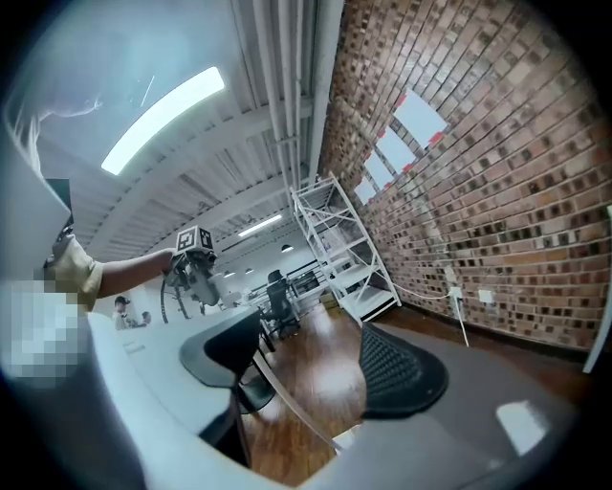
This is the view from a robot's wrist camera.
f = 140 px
**I want to know how far point (264, 191) is from the camera.**
About 2.89 meters

**How far away does point (224, 214) sit from the point where this was shot?**
About 2.84 meters

**Now find how far point (276, 266) is from point (257, 244).**
About 0.97 meters

